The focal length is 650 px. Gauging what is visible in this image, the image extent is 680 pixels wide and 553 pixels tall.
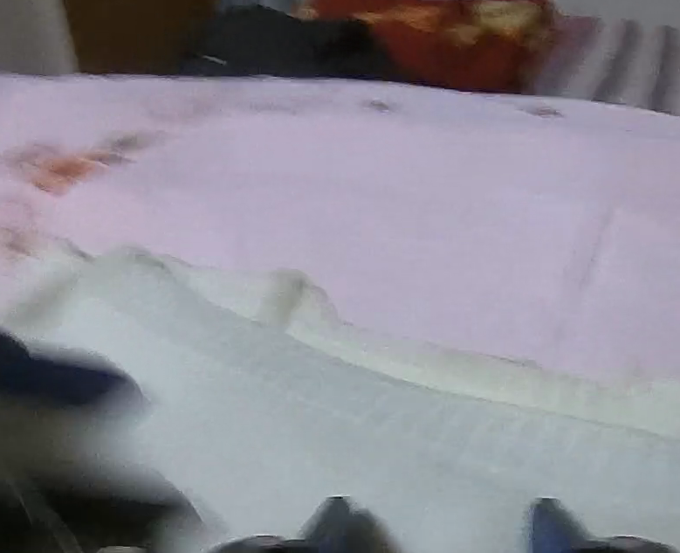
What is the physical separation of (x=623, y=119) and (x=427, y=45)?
2.601 ft

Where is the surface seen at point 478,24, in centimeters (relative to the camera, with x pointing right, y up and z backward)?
(23.6, 46.3, -110.6)

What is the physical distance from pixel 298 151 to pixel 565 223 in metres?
0.159

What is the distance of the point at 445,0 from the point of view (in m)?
1.336

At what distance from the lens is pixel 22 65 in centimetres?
234.4

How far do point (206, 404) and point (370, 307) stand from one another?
72mm

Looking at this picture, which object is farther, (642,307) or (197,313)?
(197,313)

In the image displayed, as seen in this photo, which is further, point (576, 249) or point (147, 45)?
point (147, 45)

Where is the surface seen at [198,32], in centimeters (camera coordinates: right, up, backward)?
(-27.5, 45.8, -114.8)

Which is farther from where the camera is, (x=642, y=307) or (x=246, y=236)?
(x=246, y=236)

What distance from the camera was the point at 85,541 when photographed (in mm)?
171

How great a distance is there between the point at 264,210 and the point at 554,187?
0.140 meters

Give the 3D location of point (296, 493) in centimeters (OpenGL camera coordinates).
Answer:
(-1.4, -6.3, -18.3)

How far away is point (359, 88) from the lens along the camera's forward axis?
0.455 metres

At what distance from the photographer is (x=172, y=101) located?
469 millimetres

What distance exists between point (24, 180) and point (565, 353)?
364mm

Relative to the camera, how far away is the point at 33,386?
8.37 inches

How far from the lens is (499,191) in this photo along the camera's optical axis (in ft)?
0.982

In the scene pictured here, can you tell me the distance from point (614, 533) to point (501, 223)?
15.6cm

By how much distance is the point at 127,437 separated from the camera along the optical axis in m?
0.212

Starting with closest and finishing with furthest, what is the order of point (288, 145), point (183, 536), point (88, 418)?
point (183, 536) < point (88, 418) < point (288, 145)

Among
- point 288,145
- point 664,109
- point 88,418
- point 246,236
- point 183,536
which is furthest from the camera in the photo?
point 664,109

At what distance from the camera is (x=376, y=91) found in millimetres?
441
